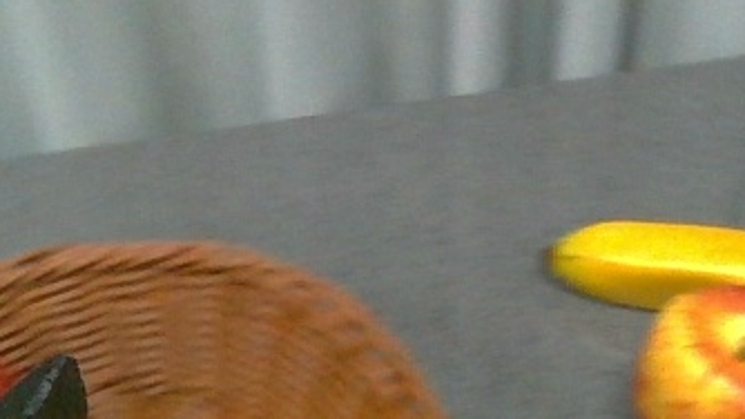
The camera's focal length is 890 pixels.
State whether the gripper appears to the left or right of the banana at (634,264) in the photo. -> left
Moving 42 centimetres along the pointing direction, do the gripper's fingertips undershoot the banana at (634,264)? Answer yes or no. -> No.
